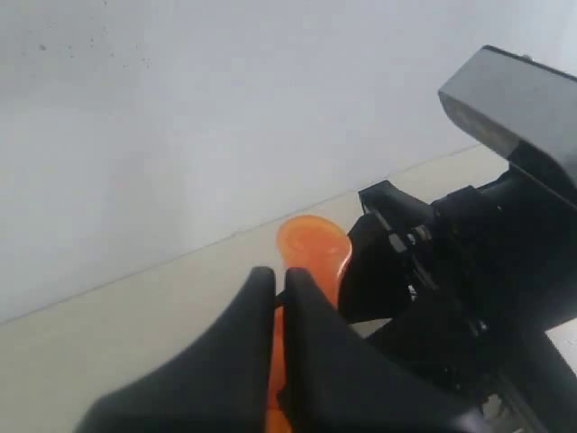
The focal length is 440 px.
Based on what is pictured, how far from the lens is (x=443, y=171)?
2.725 ft

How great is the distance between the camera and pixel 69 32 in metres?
0.370

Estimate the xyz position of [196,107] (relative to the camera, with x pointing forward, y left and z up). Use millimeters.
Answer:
(483, 99, 96)

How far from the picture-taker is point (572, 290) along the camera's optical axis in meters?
0.163

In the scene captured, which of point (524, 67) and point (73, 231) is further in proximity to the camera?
point (73, 231)

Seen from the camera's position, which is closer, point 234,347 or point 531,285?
point 234,347

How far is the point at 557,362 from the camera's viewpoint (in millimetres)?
150

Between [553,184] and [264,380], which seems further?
[553,184]

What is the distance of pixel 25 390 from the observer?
414mm

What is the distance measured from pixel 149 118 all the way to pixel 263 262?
0.242m

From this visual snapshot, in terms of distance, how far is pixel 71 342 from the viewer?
0.462 metres

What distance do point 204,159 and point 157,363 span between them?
0.227m

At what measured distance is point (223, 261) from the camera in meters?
0.587

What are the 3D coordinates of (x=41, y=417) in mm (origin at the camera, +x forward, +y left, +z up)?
(393, 216, -194)

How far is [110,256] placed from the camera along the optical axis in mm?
516

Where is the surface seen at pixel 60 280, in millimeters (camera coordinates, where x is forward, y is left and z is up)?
(494, 249, -92)

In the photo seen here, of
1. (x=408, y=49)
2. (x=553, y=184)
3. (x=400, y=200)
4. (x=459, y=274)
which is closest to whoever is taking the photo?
(x=553, y=184)

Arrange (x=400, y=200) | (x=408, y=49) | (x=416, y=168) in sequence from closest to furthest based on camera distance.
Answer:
1. (x=400, y=200)
2. (x=408, y=49)
3. (x=416, y=168)

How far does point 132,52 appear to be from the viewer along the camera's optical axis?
0.412 meters

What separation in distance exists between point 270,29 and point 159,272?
321 mm

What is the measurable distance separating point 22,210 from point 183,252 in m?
0.205

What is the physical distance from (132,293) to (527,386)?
46.3cm

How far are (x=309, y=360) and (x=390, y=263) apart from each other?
0.514ft
